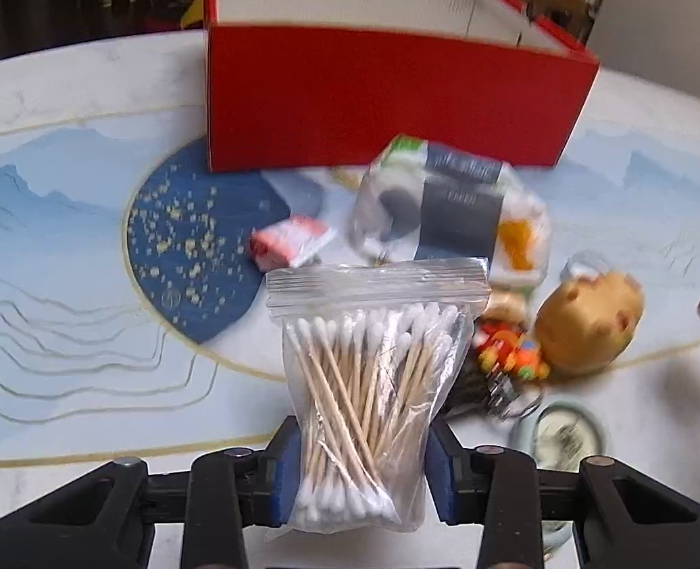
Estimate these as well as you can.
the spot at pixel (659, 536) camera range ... 5.9 centimeters
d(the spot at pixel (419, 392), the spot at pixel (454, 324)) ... 2.7 centimeters
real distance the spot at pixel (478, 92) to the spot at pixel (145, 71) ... 31.1 centimeters
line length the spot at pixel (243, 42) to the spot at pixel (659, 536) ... 28.8 centimeters
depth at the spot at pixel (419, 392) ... 14.9 centimeters
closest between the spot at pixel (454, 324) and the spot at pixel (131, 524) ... the spot at pixel (131, 524)
